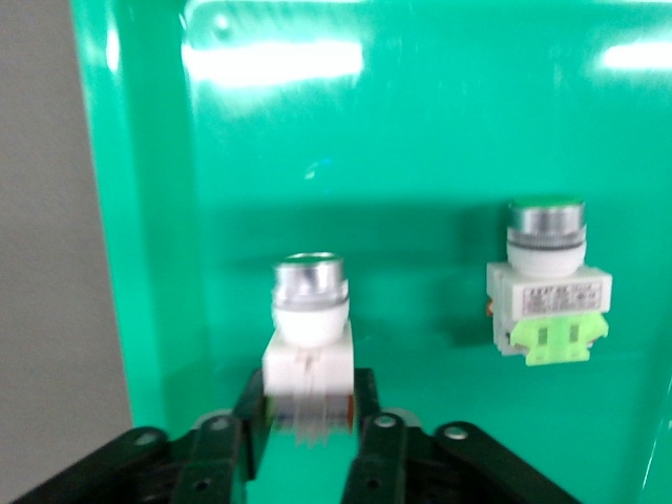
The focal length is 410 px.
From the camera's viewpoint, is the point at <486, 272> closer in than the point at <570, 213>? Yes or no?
no
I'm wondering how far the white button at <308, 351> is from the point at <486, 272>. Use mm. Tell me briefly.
The distance is about 85 millimeters.
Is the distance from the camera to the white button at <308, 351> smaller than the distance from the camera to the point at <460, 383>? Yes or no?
yes
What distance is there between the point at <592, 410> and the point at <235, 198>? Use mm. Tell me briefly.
Around 195 millimeters, point to point.
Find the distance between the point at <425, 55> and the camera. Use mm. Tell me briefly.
The depth is 154 millimeters.
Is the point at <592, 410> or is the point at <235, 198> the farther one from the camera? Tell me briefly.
The point at <592, 410>, by depth.
